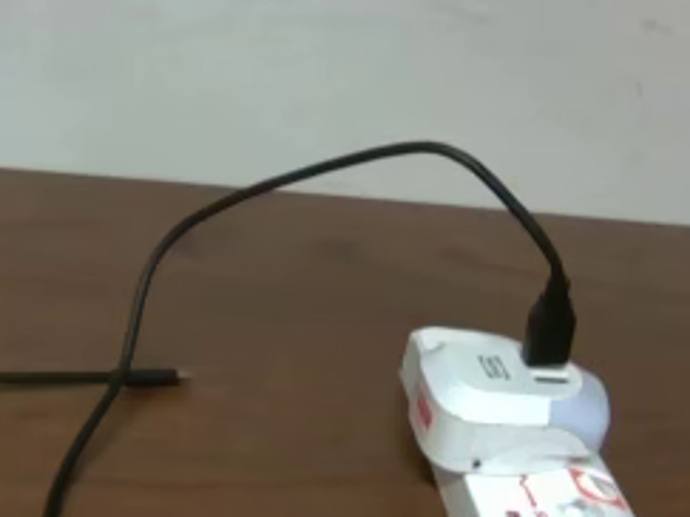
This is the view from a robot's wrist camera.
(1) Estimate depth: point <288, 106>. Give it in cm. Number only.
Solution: 59.3
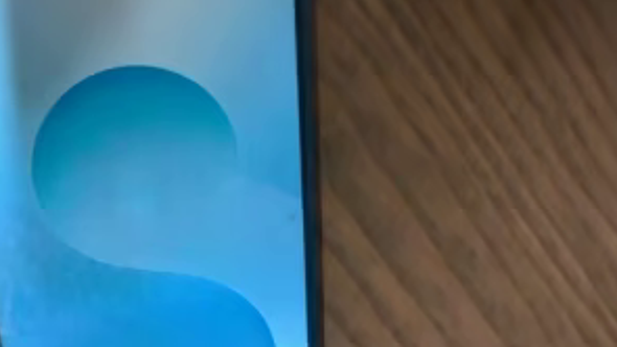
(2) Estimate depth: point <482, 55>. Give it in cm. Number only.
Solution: 17.1
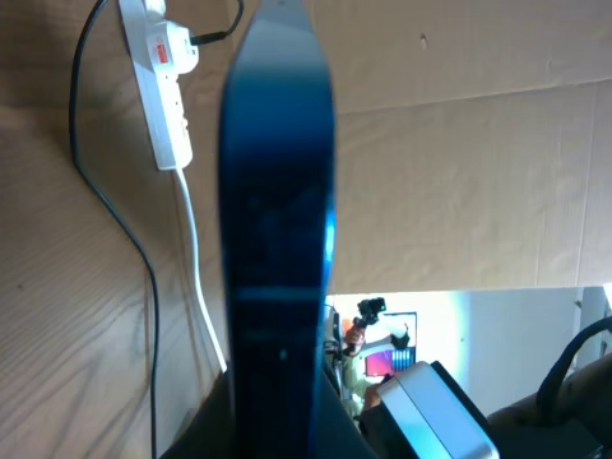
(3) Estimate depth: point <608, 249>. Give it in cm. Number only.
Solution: 86.4
